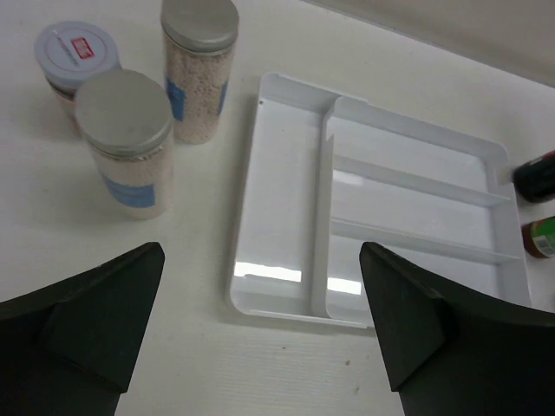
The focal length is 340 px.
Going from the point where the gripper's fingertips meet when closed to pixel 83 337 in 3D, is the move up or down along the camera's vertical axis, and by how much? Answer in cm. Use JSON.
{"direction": "down", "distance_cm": 1.7}

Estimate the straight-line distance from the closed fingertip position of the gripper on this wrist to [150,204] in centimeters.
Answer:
18.4

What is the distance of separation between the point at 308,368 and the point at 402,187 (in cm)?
25.1

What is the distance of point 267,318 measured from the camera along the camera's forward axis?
34.0 cm

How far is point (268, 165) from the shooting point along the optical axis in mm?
393

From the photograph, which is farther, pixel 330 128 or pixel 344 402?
pixel 330 128

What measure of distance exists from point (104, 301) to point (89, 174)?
0.28 meters

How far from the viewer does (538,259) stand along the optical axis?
0.46 meters

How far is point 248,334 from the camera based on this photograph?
13.02 inches

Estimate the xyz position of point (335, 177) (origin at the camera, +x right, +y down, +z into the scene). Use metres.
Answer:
(0.078, -0.043, 0.411)

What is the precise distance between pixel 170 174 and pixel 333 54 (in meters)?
0.33

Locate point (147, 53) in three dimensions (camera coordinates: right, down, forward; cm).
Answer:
(-14.7, -19.0, 39.9)

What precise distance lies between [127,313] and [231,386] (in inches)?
9.24

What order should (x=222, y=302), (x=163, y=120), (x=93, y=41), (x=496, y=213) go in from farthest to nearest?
1. (x=496, y=213)
2. (x=222, y=302)
3. (x=93, y=41)
4. (x=163, y=120)

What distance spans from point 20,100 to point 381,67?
0.46m

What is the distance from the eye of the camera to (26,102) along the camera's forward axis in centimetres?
34.3

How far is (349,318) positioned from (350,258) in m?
0.07

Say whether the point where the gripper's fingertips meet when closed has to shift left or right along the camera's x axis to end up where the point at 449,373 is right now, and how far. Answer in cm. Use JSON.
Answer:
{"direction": "right", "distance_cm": 4.5}

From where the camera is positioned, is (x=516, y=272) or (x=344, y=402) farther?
(x=516, y=272)

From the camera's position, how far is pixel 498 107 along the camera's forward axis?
1.779ft

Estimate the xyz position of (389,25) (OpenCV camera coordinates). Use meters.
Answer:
(0.191, -0.301, 0.538)

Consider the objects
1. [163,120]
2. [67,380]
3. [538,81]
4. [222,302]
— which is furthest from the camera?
[538,81]

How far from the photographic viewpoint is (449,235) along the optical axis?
0.43 meters

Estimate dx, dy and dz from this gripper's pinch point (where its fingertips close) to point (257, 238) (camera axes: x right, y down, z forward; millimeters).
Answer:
(-9, 11, 212)

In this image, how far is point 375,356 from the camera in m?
0.36

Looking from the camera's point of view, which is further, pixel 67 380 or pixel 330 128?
pixel 330 128

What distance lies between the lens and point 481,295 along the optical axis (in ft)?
0.28
